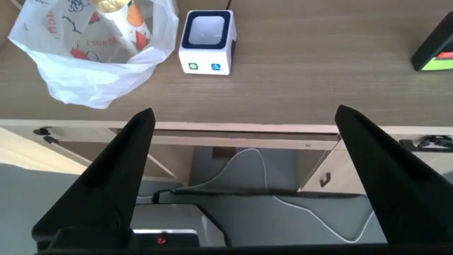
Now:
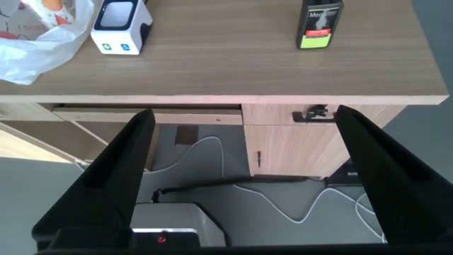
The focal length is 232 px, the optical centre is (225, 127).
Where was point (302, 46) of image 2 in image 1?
[424, 68]
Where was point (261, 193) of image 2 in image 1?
[309, 210]
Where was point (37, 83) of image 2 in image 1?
[112, 107]
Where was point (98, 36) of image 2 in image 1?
[185, 55]
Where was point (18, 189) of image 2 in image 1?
[49, 203]
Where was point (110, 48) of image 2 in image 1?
[197, 68]
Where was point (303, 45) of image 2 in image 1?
[426, 67]
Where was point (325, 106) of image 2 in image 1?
[446, 137]
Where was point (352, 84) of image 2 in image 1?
out of view
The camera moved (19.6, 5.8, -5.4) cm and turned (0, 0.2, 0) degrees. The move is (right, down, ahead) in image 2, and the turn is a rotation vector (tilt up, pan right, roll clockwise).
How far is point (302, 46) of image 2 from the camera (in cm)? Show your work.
In image 1: (424, 68)
Lens distortion: small
Corrected for the turn = (424, 68) rotated by (0, -0.2, 0) degrees = (423, 68)
Disparity in x = 423 - 302 = 121 px
Pixels from centre = 423 - 225 = 198 px
Depth = (focal length × move right - pixels from centre × move ahead) / disparity = (232 × 19.6 - 198 × (-5.4)) / 121 = (4547.2 - (-1069.2)) / 121 = 5616.4 / 121 = 46.4 cm
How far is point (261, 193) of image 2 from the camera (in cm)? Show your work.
In image 1: (309, 210)
Lens distortion: small
Corrected for the turn = (309, 210) rotated by (0, -0.2, 0) degrees = (308, 210)
Disparity in x = 308 - 261 = 47 px
Pixels from centre = 308 - 225 = 83 px
Depth = (focal length × move right - pixels from centre × move ahead) / disparity = (232 × 19.6 - 83 × (-5.4)) / 47 = (4547.2 - (-448.2)) / 47 = 4995.4 / 47 = 106.3 cm
